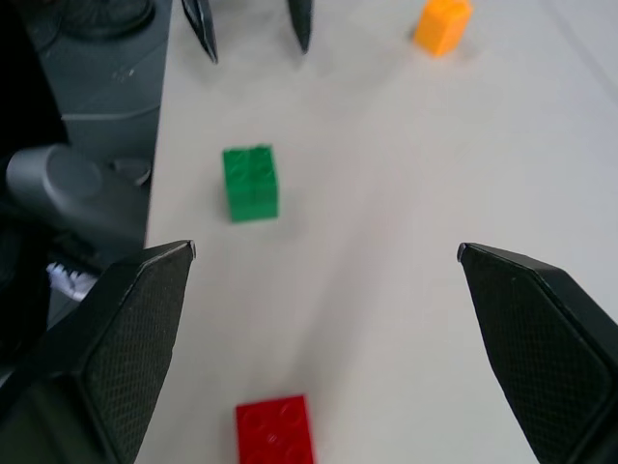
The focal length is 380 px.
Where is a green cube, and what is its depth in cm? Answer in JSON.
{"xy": [252, 183], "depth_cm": 21.2}
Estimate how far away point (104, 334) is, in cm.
5.8
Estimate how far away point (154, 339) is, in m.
0.075
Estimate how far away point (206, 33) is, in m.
0.275
